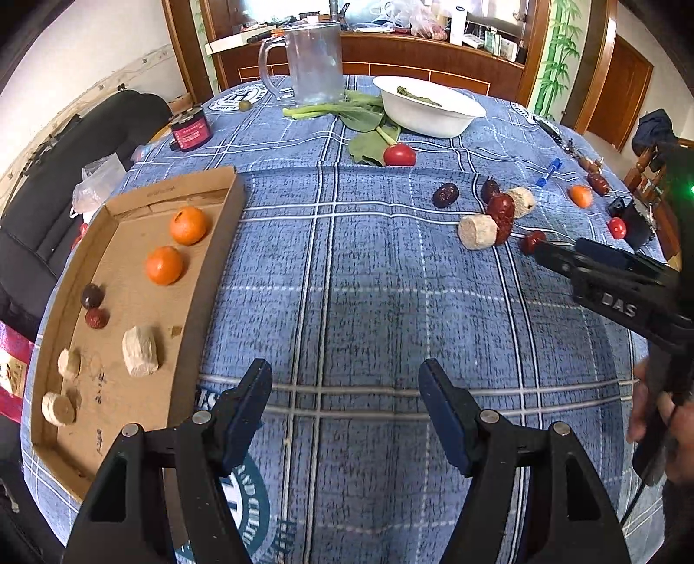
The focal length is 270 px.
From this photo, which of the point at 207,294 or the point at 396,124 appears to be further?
the point at 396,124

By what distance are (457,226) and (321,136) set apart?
0.19 m

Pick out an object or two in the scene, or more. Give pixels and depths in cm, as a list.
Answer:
- shallow brown cardboard tray (208, 278): 17.0 cm

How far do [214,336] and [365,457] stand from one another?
128mm

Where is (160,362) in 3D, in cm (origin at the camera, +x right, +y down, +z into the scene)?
(-13.7, 5.2, 15.7)

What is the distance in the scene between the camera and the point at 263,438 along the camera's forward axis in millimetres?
138

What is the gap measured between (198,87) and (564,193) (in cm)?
155.9

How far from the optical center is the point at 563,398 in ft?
0.44

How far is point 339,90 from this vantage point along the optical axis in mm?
314

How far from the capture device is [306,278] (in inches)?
7.52

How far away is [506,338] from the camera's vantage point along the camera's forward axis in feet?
0.54

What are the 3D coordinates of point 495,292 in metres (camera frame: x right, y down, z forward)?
(0.114, 0.000, 0.181)

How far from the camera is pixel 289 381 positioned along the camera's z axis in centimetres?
15.5

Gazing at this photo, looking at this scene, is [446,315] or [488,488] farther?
[446,315]

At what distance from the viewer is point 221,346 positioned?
0.17m

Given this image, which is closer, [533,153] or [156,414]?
[156,414]

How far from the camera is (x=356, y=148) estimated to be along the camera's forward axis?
269 mm

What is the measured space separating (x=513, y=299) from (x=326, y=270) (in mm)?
146
